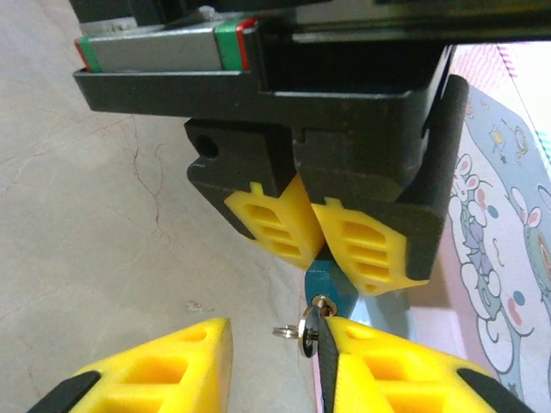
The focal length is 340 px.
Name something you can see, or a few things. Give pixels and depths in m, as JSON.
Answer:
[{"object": "small teal padlock", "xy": [330, 286], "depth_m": 0.095}, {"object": "key", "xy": [309, 337], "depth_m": 0.093}]

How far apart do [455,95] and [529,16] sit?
1.60 inches

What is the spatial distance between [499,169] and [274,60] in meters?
0.15

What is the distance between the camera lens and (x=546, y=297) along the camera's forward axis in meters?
0.14

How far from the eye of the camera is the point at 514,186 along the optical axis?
16.0 centimetres

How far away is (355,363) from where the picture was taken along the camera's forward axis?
2.62 inches

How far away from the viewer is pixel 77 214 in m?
0.12

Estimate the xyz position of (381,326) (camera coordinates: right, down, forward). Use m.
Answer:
(0.040, 0.043, 0.123)

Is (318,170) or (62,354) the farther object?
(62,354)

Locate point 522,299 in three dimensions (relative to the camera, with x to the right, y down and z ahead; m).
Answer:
(0.096, 0.035, 0.128)

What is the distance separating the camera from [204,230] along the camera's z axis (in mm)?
147

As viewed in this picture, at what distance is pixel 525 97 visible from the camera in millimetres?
503

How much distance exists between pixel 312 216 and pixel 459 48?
44.4 cm

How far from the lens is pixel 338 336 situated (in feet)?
0.25

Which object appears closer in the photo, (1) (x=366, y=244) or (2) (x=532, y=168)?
(1) (x=366, y=244)

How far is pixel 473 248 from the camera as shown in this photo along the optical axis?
12.1 centimetres

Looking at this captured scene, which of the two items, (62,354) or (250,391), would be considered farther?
(250,391)
